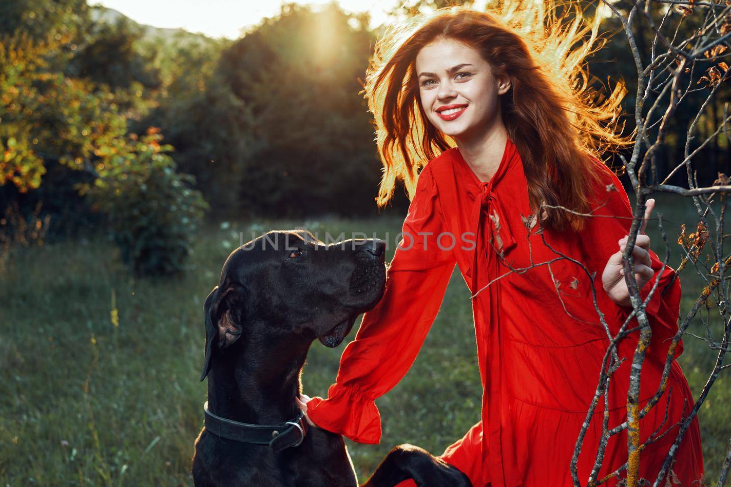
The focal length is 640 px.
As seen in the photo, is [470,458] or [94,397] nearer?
[470,458]

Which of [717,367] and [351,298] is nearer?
[717,367]

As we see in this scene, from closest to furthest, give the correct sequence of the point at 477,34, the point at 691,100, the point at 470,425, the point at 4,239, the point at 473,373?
the point at 477,34, the point at 470,425, the point at 473,373, the point at 4,239, the point at 691,100

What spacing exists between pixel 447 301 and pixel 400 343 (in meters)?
4.94

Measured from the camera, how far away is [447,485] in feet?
7.50

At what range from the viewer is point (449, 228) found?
2.48 meters

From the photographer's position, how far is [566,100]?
237 cm

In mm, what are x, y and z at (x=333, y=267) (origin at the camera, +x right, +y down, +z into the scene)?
(-124, 92, 2523)

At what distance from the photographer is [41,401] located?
449 cm

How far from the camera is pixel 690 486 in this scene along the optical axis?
2110 millimetres

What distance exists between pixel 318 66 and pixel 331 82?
60cm

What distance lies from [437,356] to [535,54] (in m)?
3.63

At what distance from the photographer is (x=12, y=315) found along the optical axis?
6.30 m

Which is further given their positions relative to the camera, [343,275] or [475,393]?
[475,393]

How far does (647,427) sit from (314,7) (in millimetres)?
17638

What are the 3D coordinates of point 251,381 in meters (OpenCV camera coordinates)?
(-0.44, 0.53, 2.45)

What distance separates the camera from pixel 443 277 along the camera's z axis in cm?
253

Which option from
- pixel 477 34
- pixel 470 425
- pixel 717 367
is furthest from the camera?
pixel 470 425

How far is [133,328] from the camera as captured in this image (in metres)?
5.99

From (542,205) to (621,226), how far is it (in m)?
0.88

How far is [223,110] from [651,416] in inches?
541

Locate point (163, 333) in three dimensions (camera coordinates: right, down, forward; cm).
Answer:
(-181, 81, 577)

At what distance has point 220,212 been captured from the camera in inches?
602
